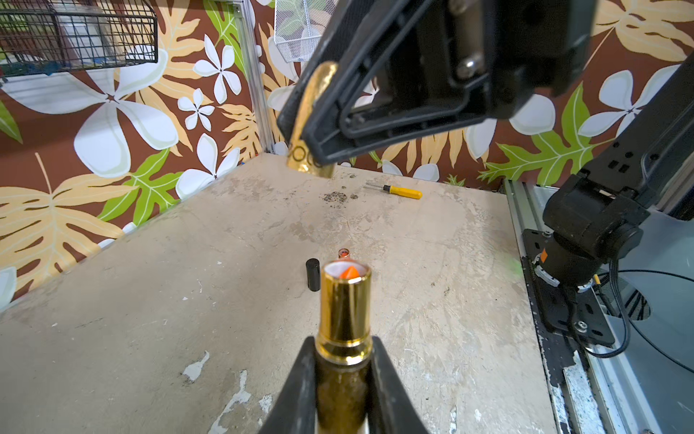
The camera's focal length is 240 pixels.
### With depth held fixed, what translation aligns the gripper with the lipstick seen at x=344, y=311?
Go 0.000 meters left and 0.032 meters up.

